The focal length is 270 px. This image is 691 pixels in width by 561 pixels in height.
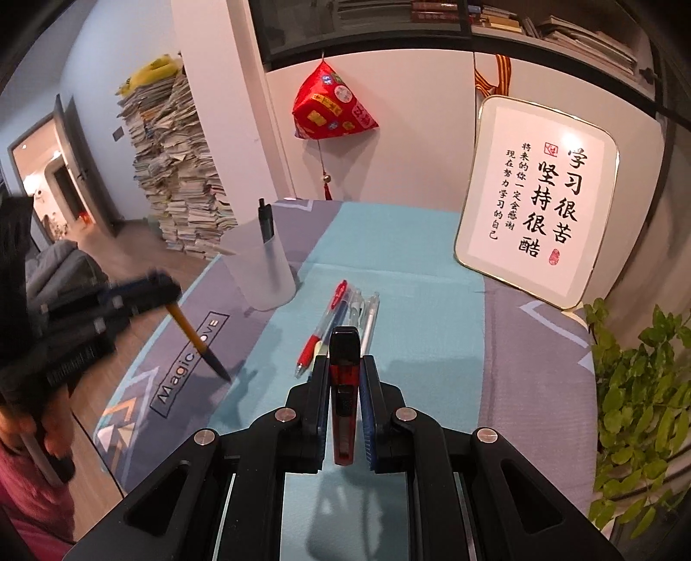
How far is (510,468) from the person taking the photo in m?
0.051

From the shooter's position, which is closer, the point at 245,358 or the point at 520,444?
the point at 520,444

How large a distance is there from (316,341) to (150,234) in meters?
2.391

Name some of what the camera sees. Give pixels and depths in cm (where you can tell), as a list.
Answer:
- frosted plastic cup [264, 276]: 30.0 cm
- green plant [644, 397]
- black pen [266, 222]: 26.0 cm
- red pen [344, 389]: 11.3 cm
- framed calligraphy sign [536, 203]: 24.8 cm

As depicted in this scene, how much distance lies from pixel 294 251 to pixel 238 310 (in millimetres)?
131

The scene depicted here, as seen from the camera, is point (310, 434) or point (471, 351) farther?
point (471, 351)

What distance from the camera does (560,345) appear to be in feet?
0.756

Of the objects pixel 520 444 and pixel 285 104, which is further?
pixel 285 104

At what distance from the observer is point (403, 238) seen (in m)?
0.398

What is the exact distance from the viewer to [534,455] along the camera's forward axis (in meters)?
0.164

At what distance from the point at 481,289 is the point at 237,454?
32.3cm

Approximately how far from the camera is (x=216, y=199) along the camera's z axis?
3.343 feet

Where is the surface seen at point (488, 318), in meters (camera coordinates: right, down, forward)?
(0.169, 0.027, 0.276)

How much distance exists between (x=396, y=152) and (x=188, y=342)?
1.977 ft

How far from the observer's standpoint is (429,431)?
0.226 ft

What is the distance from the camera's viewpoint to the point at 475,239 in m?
0.316

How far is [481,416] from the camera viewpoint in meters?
0.205

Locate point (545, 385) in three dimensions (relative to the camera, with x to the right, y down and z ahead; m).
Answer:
(0.210, 0.094, 0.206)
